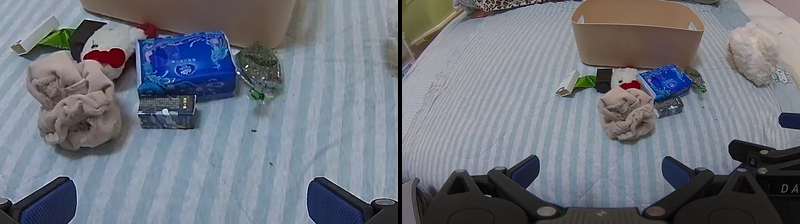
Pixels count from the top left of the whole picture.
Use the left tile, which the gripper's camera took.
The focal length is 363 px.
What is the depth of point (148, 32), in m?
0.421
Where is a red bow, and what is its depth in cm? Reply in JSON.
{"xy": [113, 58], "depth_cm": 34.7}
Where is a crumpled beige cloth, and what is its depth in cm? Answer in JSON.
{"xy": [76, 104], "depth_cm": 28.9}
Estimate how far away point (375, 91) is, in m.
0.373
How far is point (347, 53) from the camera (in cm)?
41.0
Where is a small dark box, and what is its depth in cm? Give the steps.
Location: (168, 112)
Endpoints: (137, 112), (198, 112)
Span in pixels = 198 - 137 = 61 px
Actual span ≈ 5.5 cm
Distance from the camera = focal length × actual span / span in pixels = 363 × 5.5 / 61 = 32.7 cm
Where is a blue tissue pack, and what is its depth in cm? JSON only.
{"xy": [184, 65], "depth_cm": 34.5}
